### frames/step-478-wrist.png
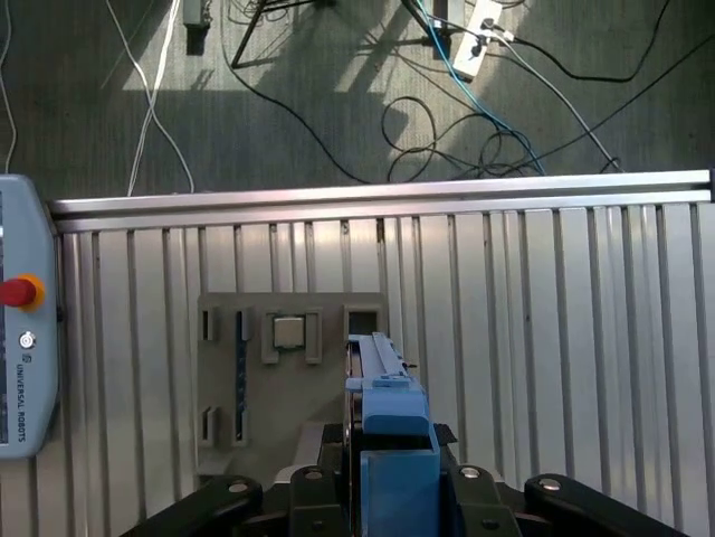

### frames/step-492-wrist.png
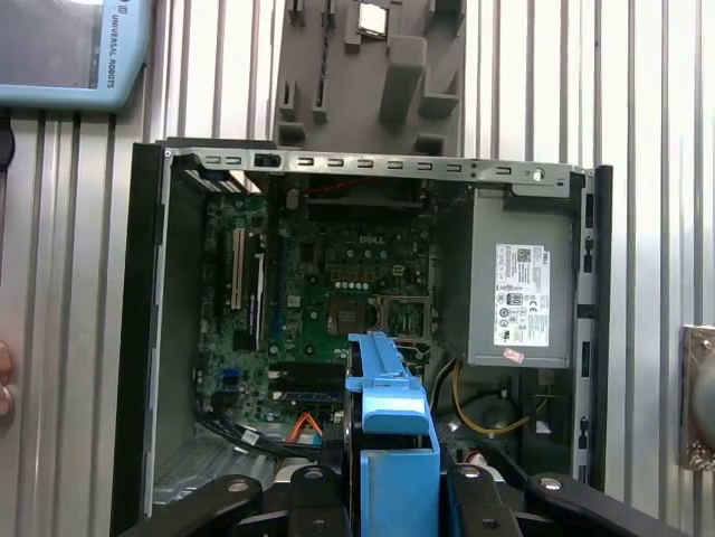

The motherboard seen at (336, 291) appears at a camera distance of 0.478 m.
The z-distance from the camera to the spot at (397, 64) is 0.361 m.
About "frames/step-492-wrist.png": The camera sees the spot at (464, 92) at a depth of 0.512 m.
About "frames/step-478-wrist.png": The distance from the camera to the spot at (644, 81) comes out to 1.371 m.
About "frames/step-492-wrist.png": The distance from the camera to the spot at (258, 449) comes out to 0.414 m.
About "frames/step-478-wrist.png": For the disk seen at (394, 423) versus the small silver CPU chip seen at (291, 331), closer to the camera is the disk.
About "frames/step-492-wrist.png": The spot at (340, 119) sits 0.496 m from the camera.
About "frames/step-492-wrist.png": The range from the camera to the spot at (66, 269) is 0.496 m.
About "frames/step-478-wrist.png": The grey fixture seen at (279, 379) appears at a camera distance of 0.482 m.
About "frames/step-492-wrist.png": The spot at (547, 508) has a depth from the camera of 0.105 m.
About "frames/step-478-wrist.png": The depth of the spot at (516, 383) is 0.496 m.
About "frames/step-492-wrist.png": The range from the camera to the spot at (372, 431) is 0.125 m.
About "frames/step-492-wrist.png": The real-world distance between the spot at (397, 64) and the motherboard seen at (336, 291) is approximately 0.229 m.
